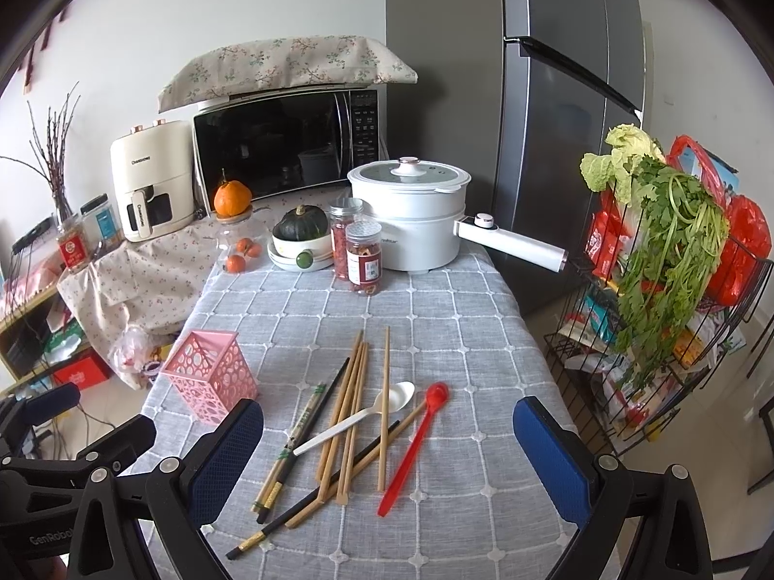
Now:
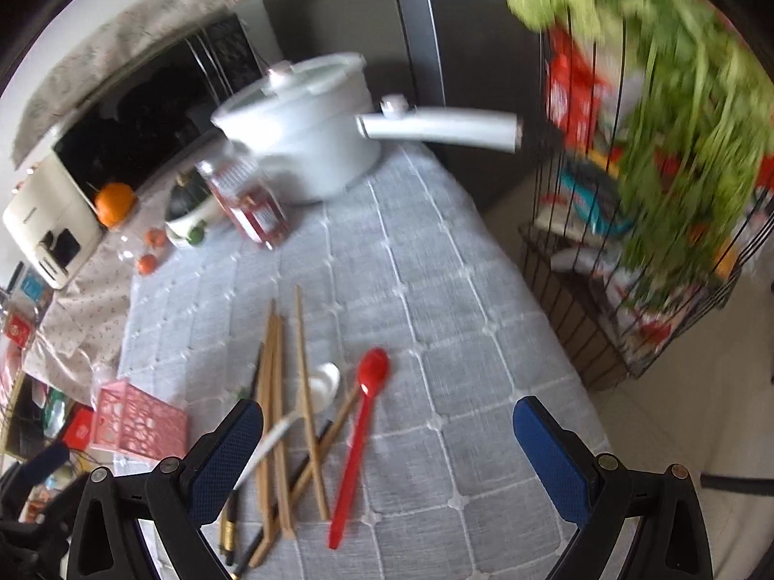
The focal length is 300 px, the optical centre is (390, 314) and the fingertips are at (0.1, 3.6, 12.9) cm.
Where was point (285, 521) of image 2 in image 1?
[342, 487]
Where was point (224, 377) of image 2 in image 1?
[304, 373]
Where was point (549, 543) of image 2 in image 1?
[551, 534]
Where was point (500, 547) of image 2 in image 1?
[514, 532]
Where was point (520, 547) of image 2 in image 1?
[529, 534]
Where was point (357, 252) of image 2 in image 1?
[433, 317]
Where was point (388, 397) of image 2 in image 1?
[445, 415]
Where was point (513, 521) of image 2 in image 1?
[525, 513]
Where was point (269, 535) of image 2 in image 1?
[322, 497]
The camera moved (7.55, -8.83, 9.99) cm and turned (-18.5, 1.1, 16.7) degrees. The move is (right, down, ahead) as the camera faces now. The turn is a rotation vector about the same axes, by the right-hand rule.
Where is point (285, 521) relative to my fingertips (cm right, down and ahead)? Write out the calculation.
Match in image 1: (342, 487)
Lens distortion: too large to triangulate
Depth ~ 20.1 cm
Right of the camera ~ -9.0 cm
Down from the camera ~ 17.7 cm
From the fingertips = (right, down, depth) - fingertips = (-9.0, 17.7, 20.1) - (0.1, 3.6, 12.9) = (-9.1, 14.1, 7.2) cm
Between the fingers? no
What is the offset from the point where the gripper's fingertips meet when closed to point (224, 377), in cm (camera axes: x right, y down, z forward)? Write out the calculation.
Match in image 1: (304, 373)
Lens distortion: too large to triangulate
Depth ~ 29.8 cm
Right of the camera ~ -18.9 cm
Down from the camera ~ 7.1 cm
From the fingertips = (right, down, depth) - fingertips = (-18.9, 7.1, 29.8) - (0.1, 3.6, 12.9) = (-19.0, 3.5, 16.9) cm
Between the fingers? no
